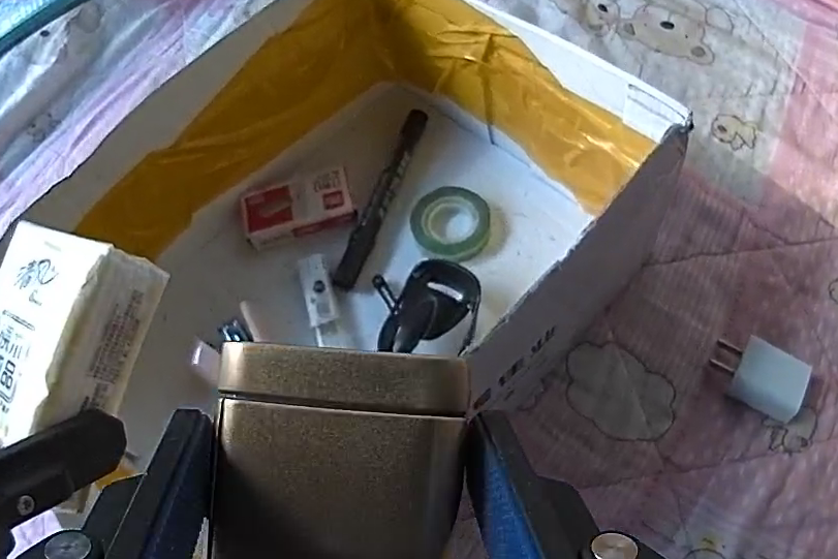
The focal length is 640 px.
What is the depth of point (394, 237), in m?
0.384
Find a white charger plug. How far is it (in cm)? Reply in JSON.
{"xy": [767, 382], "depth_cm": 26.5}
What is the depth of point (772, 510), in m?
0.246
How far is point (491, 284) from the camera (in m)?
0.353
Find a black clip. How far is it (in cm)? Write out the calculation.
Location: (431, 305)
Edge pixels: (386, 317), (479, 284)
Size in pixels = sqrt((479 - 386)^2 + (317 - 284)^2) = 99 px
True size: about 5.3 cm
Distance = focal length * true size / size in pixels = 640 * 5.3 / 99 = 34.3 cm
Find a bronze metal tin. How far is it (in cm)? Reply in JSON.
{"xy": [338, 486], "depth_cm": 10.7}
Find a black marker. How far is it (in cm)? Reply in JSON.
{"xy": [381, 196], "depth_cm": 38.6}
